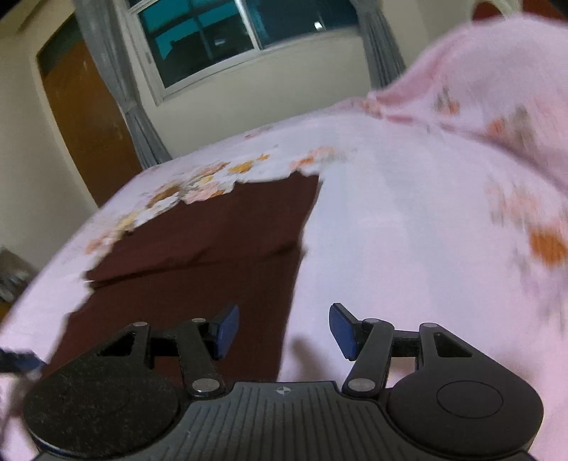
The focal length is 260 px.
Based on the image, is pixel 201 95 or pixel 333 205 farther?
pixel 201 95

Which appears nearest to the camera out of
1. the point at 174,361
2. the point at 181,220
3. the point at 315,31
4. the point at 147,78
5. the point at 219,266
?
the point at 174,361

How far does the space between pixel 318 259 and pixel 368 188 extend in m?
0.150

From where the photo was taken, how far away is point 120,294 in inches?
13.63

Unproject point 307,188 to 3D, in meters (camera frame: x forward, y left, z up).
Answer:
(0.402, -0.039, 0.086)

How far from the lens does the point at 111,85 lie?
142.8cm

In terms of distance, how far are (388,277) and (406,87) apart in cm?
66.5

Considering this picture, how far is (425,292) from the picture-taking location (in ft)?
0.643

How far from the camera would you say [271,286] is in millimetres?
261

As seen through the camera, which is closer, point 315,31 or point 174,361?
point 174,361

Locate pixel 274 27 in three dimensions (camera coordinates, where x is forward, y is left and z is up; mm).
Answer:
(1394, 51, 1517)

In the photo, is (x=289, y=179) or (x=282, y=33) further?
(x=282, y=33)

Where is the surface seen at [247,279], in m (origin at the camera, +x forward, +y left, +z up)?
(0.280, 0.037, -0.039)

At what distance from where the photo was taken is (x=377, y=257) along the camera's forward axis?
24.7cm

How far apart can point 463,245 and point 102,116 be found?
2.552 m

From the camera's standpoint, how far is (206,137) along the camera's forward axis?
1845 millimetres

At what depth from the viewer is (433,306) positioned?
0.182m

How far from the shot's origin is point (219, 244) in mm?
359

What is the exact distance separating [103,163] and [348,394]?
105.57 inches

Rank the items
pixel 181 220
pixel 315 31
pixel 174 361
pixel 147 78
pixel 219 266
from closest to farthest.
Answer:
pixel 174 361 → pixel 219 266 → pixel 181 220 → pixel 315 31 → pixel 147 78

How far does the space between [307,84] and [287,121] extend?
85.2 cm

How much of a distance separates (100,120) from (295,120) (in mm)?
1924

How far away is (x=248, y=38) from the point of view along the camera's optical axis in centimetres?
145.5
